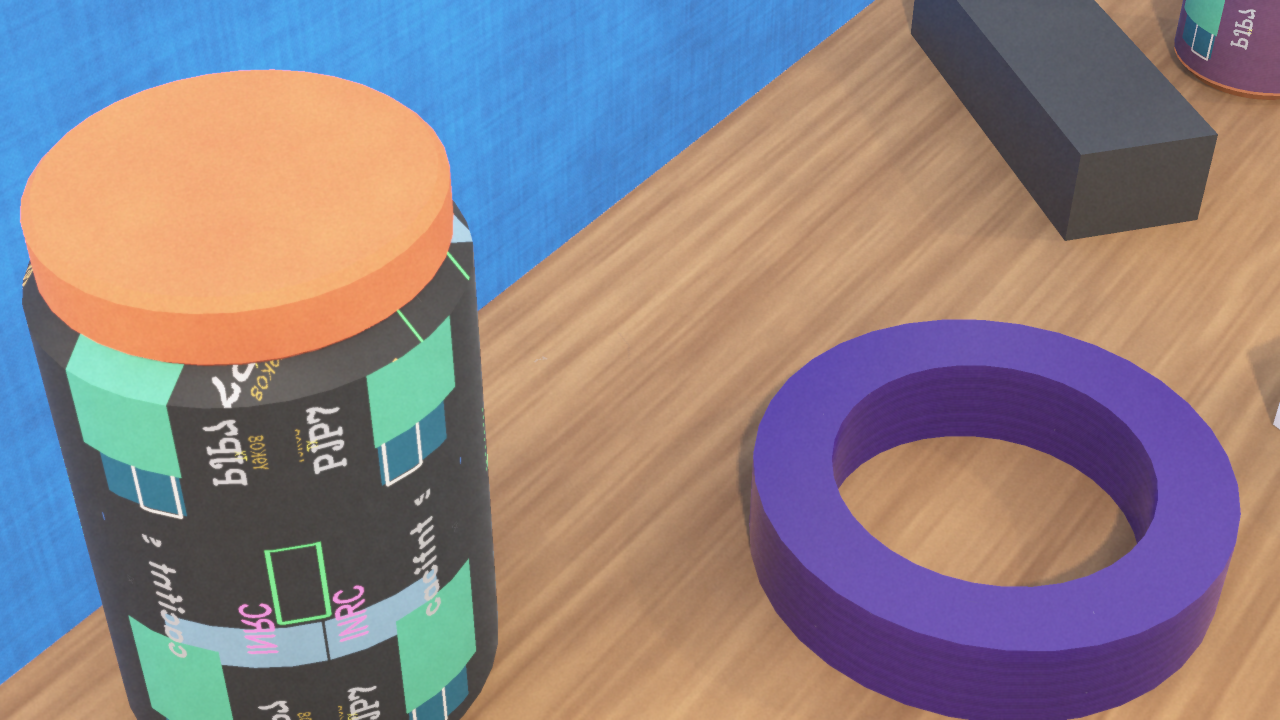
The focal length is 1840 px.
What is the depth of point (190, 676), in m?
0.36
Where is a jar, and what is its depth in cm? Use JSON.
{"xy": [269, 398], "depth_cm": 31.7}
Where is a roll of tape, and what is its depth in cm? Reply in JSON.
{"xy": [978, 627], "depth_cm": 39.6}
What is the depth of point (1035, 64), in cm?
56.4
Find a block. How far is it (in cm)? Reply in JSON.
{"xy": [1072, 110], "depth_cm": 54.4}
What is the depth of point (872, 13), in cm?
64.9
